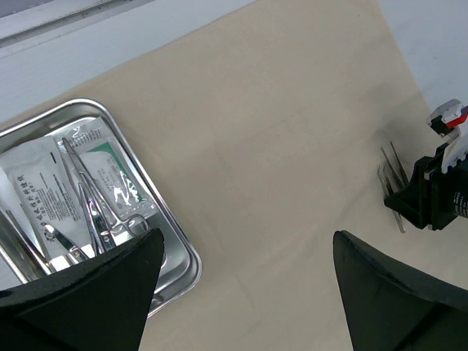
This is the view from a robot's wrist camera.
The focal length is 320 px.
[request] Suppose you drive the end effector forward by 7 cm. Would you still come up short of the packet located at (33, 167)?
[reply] Yes.
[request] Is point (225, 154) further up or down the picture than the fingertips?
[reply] Up.
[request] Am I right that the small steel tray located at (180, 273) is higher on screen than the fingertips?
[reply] No.
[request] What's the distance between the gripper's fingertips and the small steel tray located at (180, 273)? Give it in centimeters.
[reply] 26.1
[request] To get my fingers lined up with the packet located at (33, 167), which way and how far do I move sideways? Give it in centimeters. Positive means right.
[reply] -24.2
